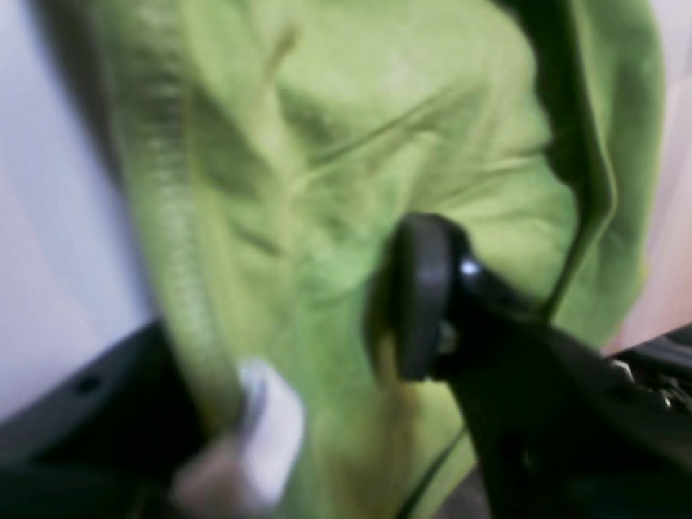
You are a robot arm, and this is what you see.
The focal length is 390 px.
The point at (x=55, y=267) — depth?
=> 8 cm
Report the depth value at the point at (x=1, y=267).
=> 8 cm
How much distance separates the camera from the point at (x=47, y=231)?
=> 8 cm
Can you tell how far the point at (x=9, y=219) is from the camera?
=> 7 cm
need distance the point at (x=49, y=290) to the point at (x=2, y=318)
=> 1 cm
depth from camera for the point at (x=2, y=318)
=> 8 cm
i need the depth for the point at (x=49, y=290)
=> 8 cm
